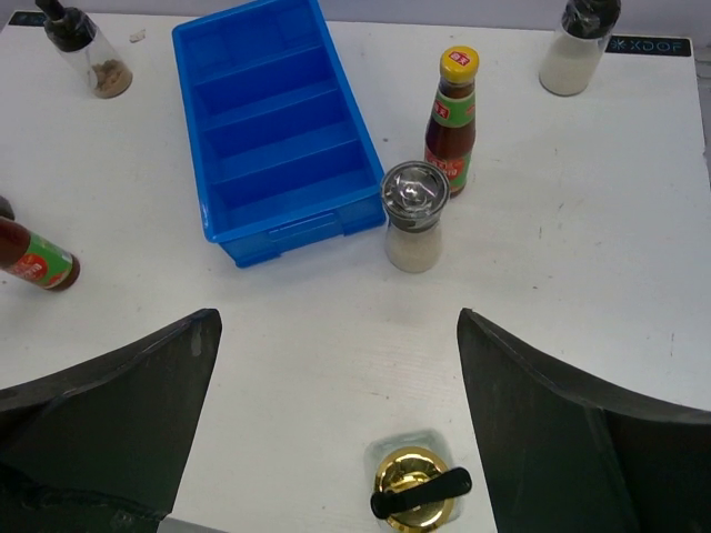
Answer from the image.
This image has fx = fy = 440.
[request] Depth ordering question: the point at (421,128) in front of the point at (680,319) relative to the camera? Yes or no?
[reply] no
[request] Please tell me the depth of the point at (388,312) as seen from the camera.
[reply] 48.8 cm
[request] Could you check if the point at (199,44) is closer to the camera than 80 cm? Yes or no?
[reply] yes
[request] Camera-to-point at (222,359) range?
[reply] 48.8 cm
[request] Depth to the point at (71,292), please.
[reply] 54.3 cm
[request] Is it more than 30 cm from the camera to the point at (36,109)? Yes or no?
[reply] yes
